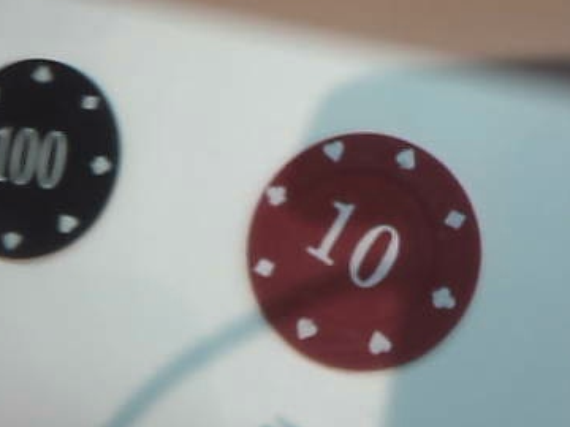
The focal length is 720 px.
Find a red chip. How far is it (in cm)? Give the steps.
Position in the image: (366, 233)
Opposite edges: (364, 133), (364, 369)
Apparent span = 369 - 133 = 236 px
Actual span ≈ 3.8 cm
Distance = focal length · actual span / apparent span = 720 · 3.8 / 236 = 11.6 cm
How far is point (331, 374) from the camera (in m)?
0.12
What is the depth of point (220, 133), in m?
0.13
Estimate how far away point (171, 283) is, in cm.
12.8
